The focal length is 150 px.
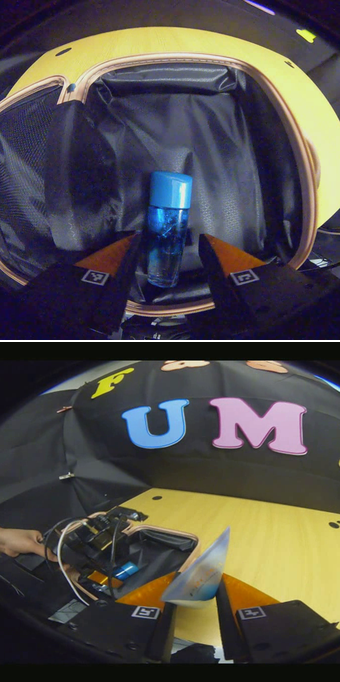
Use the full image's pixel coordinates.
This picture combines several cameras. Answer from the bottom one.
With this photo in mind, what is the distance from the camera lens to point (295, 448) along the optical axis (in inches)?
14.30

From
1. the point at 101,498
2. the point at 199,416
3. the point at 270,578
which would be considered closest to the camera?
the point at 270,578

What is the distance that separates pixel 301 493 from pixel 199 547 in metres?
0.565

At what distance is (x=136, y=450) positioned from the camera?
2.207ft

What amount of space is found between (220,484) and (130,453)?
0.486 m

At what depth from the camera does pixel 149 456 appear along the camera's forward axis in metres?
0.699

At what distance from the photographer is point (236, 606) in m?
0.073

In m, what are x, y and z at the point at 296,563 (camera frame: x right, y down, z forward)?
(0.371, 0.169, 0.296)

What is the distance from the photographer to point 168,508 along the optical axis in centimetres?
68.8

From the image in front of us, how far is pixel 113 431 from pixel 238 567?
2.764 ft

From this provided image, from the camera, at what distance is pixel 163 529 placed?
437 millimetres

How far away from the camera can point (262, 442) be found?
0.435 meters

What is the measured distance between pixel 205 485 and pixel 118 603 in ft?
2.304

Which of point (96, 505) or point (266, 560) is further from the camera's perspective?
point (96, 505)

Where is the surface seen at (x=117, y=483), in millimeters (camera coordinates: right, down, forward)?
(-299, -185, 788)

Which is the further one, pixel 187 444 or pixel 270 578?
pixel 187 444

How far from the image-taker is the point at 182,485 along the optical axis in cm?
77.2
